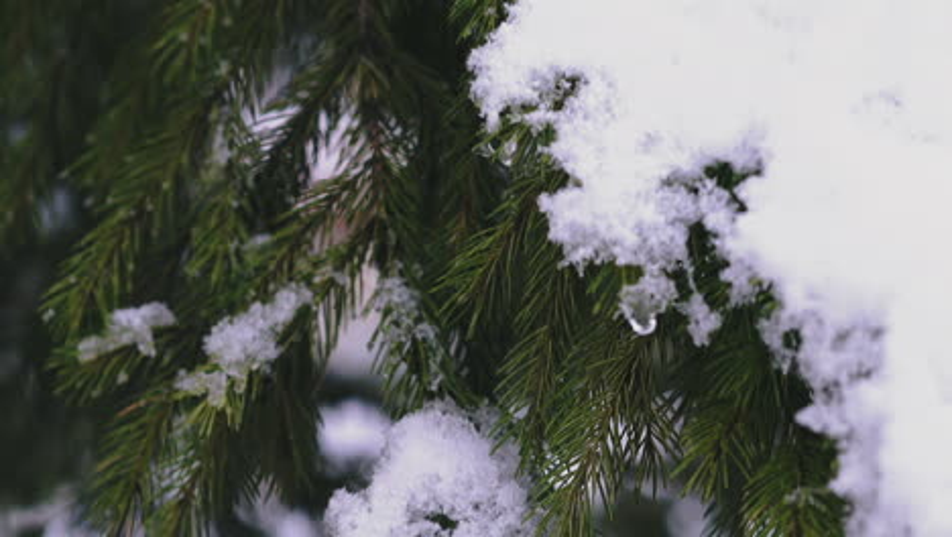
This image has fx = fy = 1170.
Give an estimate of the overall length of the clump of snow at x=245, y=344. I make the clump of snow at x=245, y=344 about 5 cm.
Distance of the clump of snow at x=245, y=344 from the lens? I'd estimate 35 cm.
